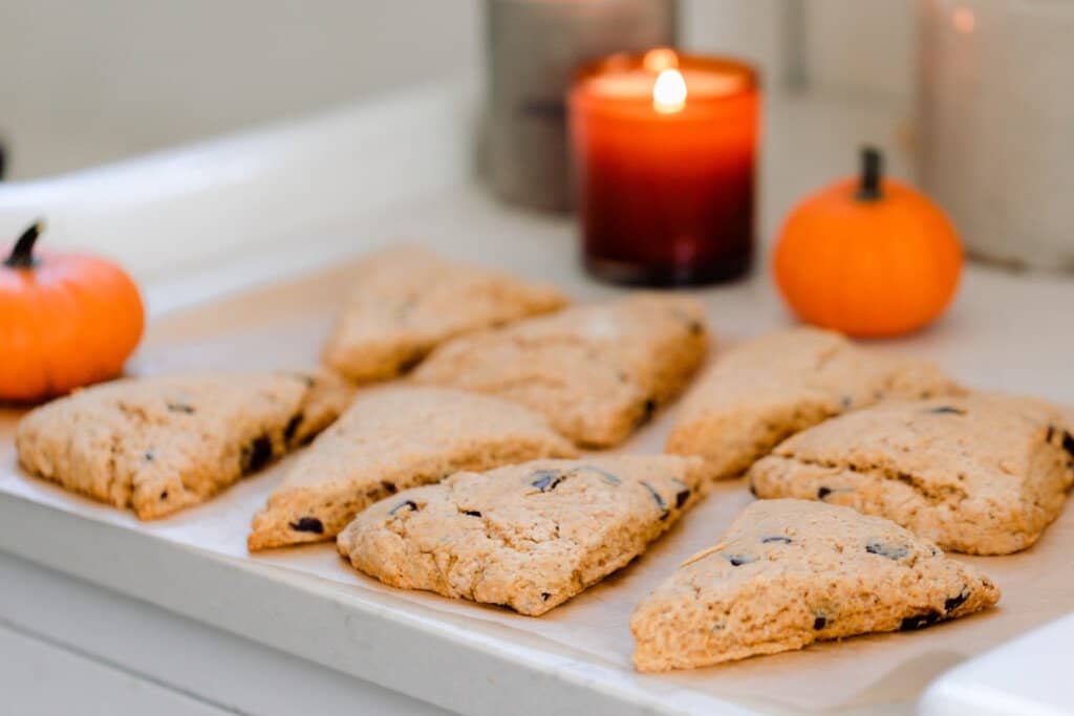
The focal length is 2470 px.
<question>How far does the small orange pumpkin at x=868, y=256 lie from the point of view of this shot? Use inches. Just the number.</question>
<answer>37.2</answer>
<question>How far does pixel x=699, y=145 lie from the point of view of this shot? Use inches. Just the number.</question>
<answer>39.7</answer>
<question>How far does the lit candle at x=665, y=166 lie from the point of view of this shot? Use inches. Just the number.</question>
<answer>39.8</answer>
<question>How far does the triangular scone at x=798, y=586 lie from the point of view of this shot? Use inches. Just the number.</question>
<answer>28.9</answer>
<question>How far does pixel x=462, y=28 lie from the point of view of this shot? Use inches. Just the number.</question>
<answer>52.1</answer>
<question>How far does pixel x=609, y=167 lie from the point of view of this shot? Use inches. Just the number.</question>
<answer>40.1</answer>
